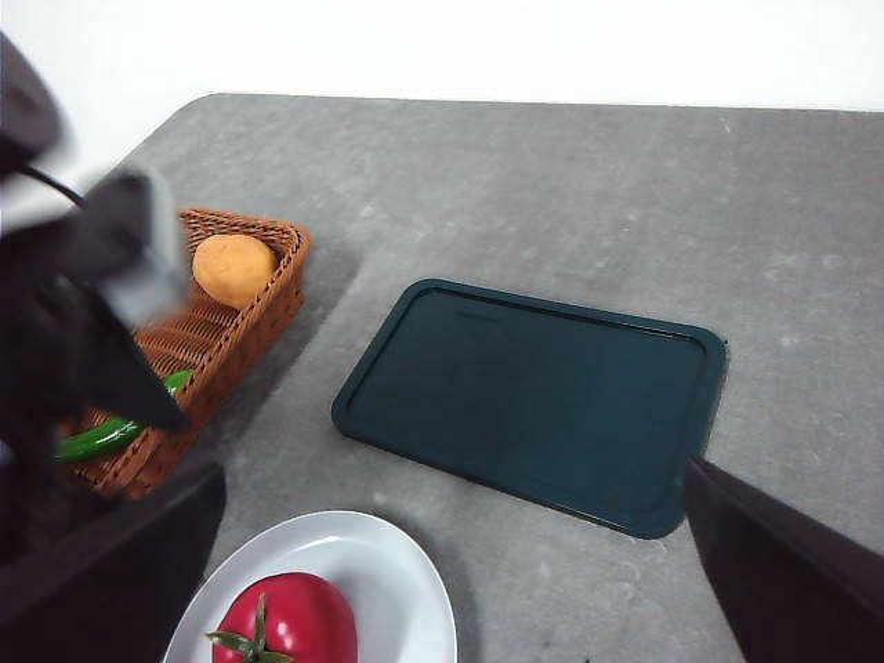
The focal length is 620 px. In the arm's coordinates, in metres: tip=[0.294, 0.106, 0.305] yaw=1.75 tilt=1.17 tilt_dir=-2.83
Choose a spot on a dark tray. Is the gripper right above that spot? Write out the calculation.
Dark tray: at (532, 401)
Going straight down, the gripper lands: below the picture
Error right in the picture ≈ -0.015 m
Error up in the picture ≈ 0.219 m
Picture right, in the arm's axes = (cos(yaw), sin(yaw)) = (cos(1.75), sin(1.75)) = (-0.178, 0.984)
Picture up, in the arm's axes = (-sin(yaw), cos(yaw)) = (-0.984, -0.178)
Move = error right × picture right + error up × picture up = -0.015 × (-0.178, 0.984) + 0.219 × (-0.984, -0.178) = (-0.213, -0.054) m
Goal = tip + move = (0.294, 0.106) + (-0.213, -0.054) = (0.081, 0.052) m
Distance to move = √((-0.213)² + (-0.054)²) = 0.220 m
Lined up (within 0.02 m)? 0.220 ≥ 0.02, so no
